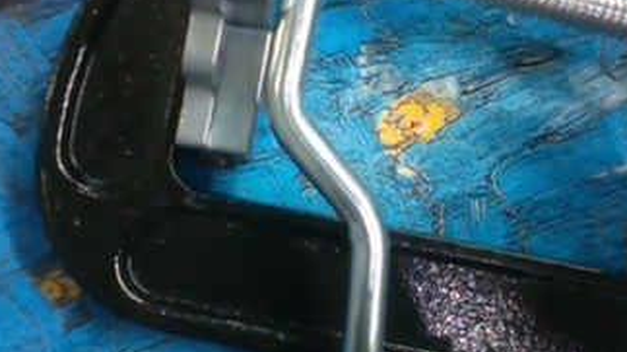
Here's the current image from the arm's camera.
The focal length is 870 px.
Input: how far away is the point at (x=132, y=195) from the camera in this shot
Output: Estimated at 26.3 cm.
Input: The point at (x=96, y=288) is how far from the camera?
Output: 26.2 cm.
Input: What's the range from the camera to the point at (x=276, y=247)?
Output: Looks like 26.4 cm.
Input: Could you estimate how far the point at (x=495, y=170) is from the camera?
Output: It's 28.2 cm away.
